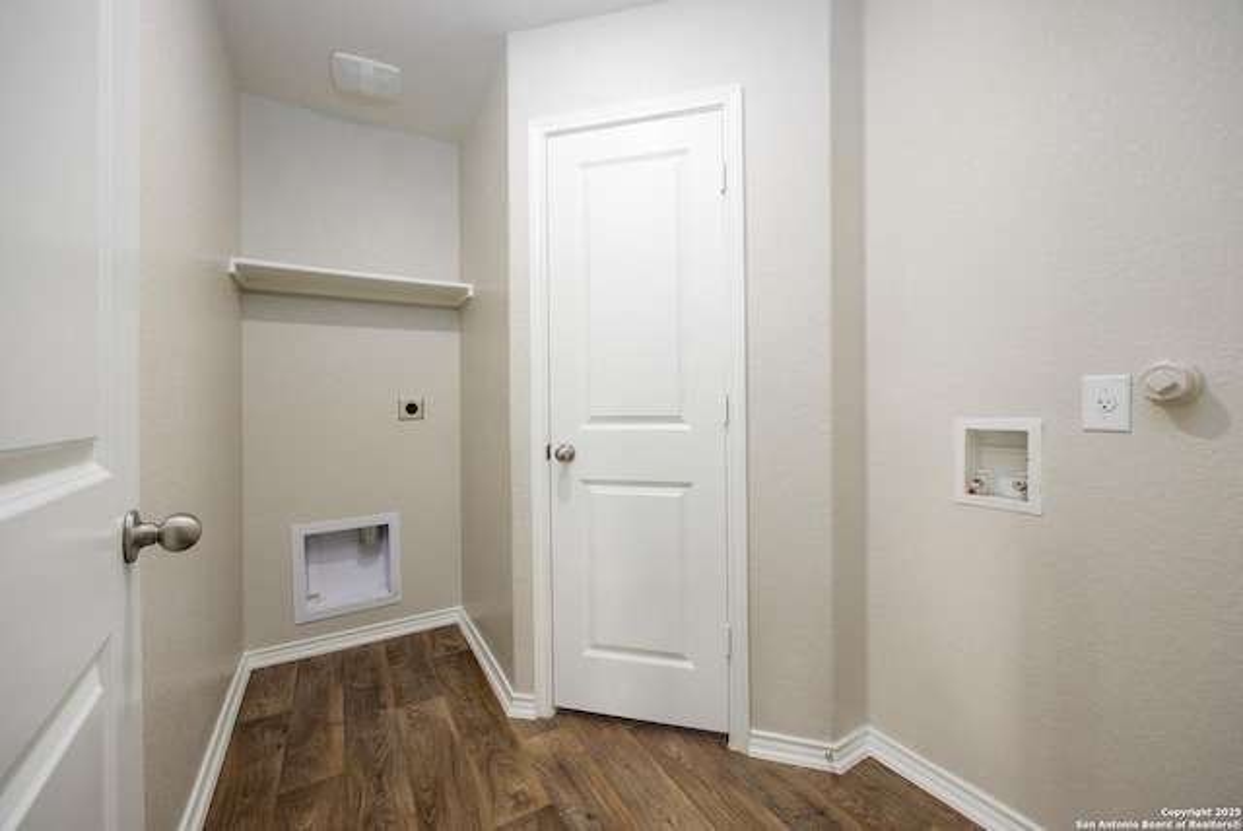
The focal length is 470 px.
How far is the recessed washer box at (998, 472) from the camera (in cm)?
123.3
